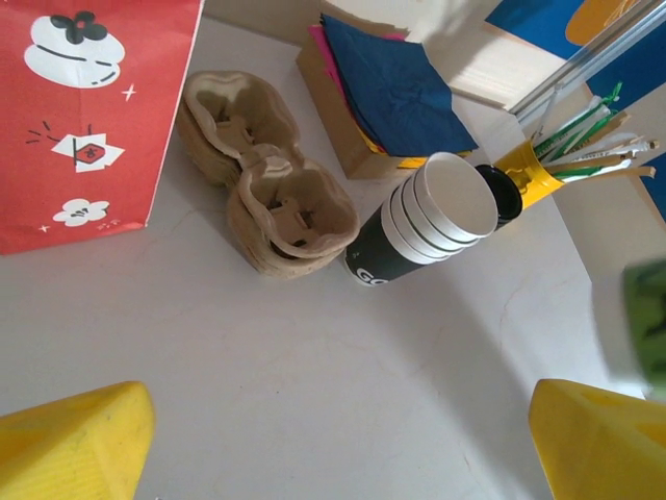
Q: How deep is the brown pulp carrier at (260, 193) relative to the fingertips, in the gripper's pointing direction?
A: around 29.9 centimeters
Q: How deep is the takeout coffee at (427, 224) relative to the fingertips, in the gripper's pointing direction?
A: around 26.0 centimeters
Q: How deep is the red paper bag at (94, 115) relative to the fingertips, in the gripper's pointing direction?
A: around 16.3 centimeters
